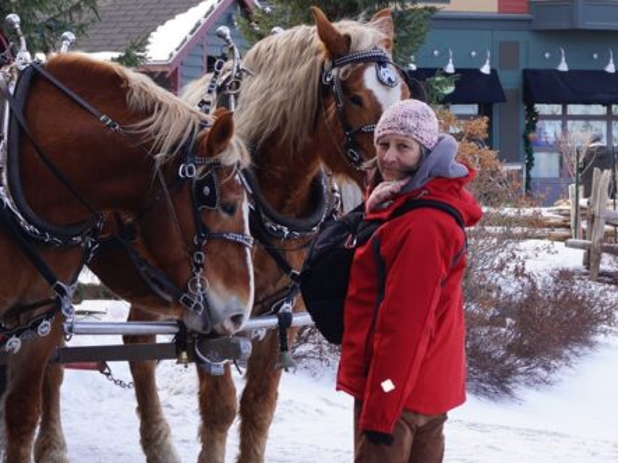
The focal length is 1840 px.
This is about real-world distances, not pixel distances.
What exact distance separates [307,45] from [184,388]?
5187mm

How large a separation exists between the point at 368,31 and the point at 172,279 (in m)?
1.48

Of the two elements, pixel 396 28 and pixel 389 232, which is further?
pixel 396 28

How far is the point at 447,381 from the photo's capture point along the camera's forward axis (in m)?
6.42

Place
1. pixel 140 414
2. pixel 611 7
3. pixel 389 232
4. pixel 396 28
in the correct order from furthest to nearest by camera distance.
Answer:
pixel 611 7 → pixel 396 28 → pixel 140 414 → pixel 389 232

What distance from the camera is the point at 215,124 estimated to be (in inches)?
297

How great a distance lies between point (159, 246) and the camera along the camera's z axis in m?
7.74

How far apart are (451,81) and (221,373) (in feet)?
48.7

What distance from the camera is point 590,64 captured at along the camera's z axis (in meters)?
45.8

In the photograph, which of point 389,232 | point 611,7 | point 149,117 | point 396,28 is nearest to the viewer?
point 389,232

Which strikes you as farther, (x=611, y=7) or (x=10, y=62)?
(x=611, y=7)

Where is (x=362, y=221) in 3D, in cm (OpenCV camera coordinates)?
(19, -4, 664)

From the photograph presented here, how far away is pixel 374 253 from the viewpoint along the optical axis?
637 cm

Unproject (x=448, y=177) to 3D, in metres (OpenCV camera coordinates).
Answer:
(0.48, -0.18, 6.39)

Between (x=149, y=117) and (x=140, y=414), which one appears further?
(x=140, y=414)

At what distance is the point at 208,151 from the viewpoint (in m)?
7.60

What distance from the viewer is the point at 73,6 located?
633 inches

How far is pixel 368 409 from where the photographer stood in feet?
20.6

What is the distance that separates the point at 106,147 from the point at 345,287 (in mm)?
1581

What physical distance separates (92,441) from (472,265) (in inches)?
305

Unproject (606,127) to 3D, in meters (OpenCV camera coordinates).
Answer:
(7.33, -2.57, 46.35)

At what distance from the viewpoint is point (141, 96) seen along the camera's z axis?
7.83m

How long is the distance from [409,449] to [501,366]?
10.4 m
